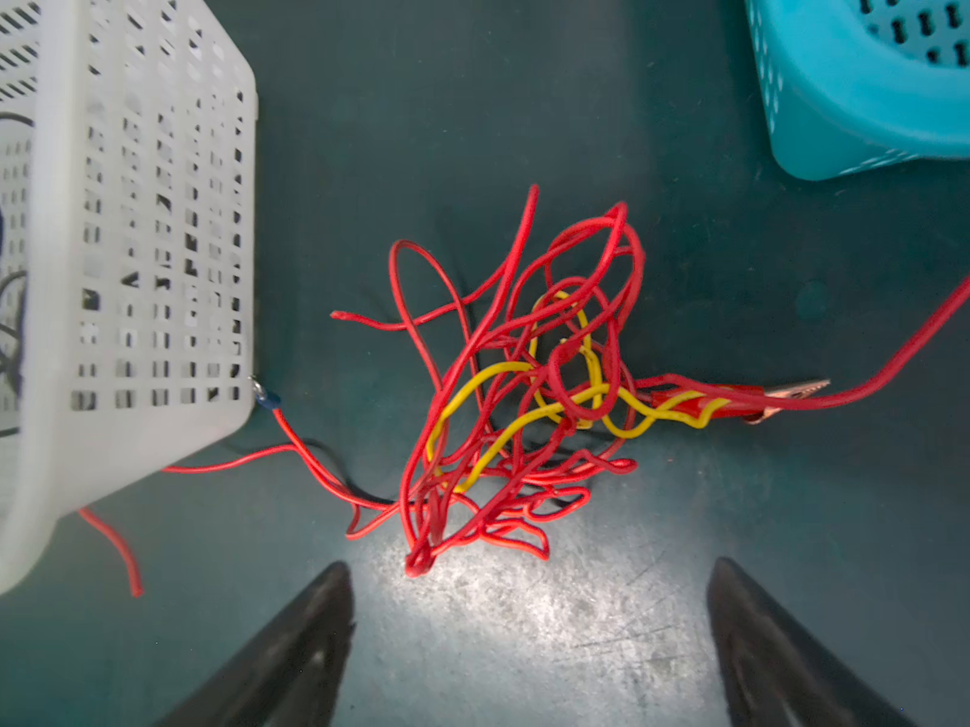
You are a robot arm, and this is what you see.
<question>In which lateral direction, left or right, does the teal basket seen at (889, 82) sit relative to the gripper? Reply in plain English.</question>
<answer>In the photo, the teal basket seen at (889, 82) is found to the right of the gripper.</answer>
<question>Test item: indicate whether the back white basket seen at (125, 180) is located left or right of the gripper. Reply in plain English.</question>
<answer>Relative to my fingers, the back white basket seen at (125, 180) is on my left.</answer>
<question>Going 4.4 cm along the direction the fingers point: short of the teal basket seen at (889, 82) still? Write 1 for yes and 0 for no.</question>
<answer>0</answer>
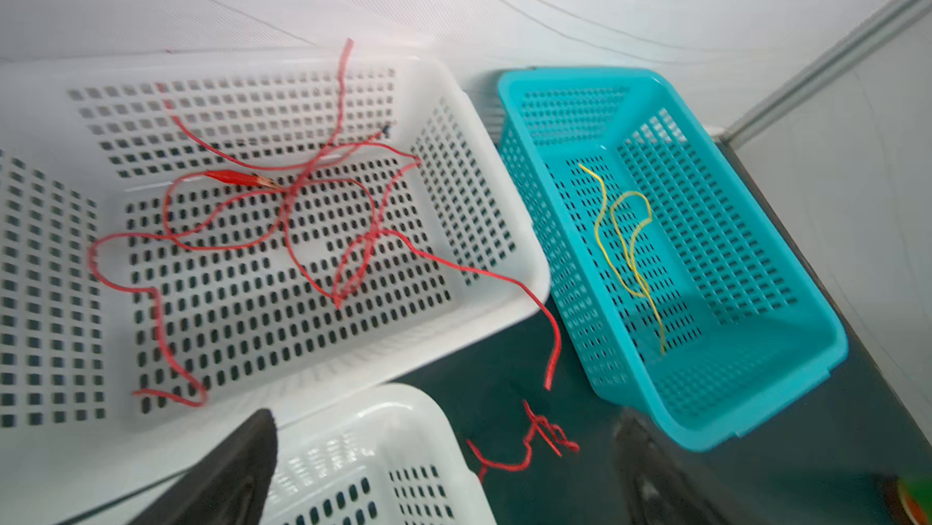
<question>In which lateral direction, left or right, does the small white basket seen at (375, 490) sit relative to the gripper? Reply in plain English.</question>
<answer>In the photo, the small white basket seen at (375, 490) is found to the left of the gripper.</answer>
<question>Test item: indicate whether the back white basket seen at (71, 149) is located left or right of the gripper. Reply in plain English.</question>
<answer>Relative to my fingers, the back white basket seen at (71, 149) is on my left.</answer>
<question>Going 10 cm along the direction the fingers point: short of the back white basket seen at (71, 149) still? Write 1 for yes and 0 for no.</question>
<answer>1</answer>
